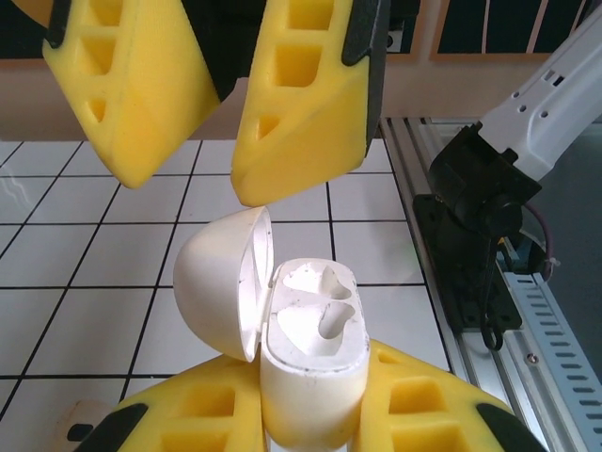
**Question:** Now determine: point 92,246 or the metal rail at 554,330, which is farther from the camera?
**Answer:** I'd go with point 92,246.

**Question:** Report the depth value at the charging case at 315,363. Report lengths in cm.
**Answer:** It's 6.3 cm away.

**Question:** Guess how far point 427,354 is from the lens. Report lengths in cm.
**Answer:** Approximately 35.5 cm.

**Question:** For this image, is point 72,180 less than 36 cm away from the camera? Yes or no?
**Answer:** No.

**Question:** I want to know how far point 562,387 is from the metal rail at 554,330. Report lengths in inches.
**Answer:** My estimate is 2.4 in.

